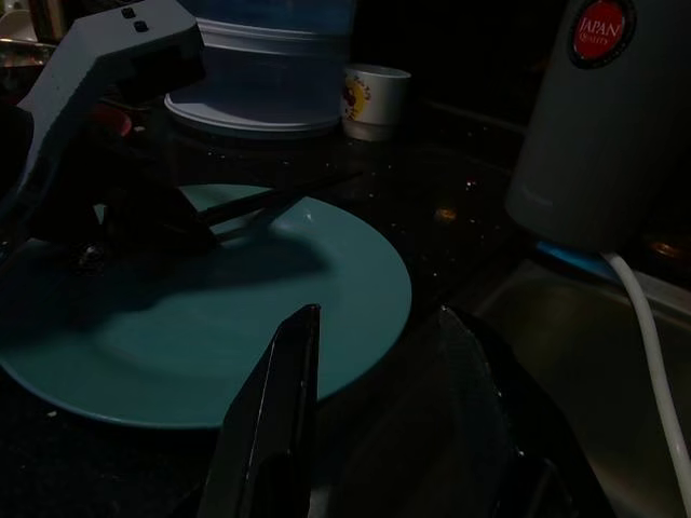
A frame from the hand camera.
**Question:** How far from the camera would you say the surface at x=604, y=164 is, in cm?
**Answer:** ~32.4 centimeters

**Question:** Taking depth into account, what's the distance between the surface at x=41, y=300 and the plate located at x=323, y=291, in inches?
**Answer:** ~5.6 inches

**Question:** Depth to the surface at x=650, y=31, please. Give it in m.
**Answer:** ~0.277 meters

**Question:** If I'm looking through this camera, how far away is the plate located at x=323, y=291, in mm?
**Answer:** ~253 millimeters

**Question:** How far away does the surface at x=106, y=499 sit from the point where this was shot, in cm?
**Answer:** ~14.8 centimeters

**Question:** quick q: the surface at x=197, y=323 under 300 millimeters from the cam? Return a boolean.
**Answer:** True

